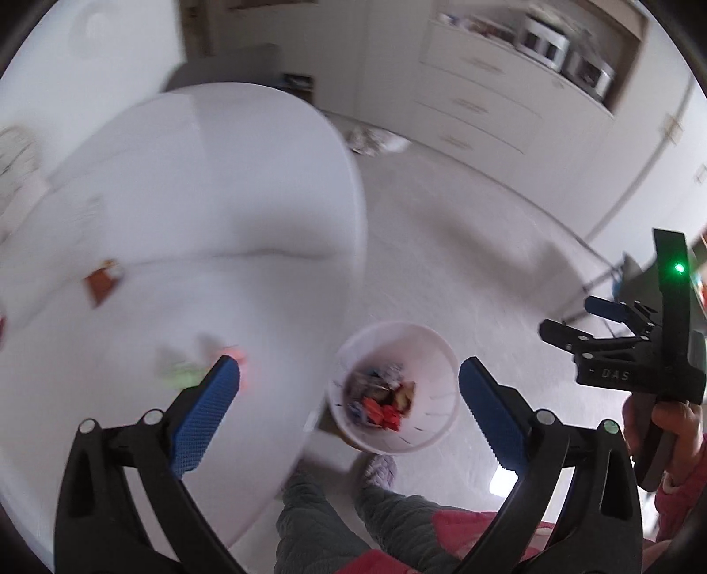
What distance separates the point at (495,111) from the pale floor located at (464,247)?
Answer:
907 mm.
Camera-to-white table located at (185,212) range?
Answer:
309 mm.
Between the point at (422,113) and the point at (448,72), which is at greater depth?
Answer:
The point at (422,113).
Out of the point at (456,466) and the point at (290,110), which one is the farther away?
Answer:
The point at (456,466).
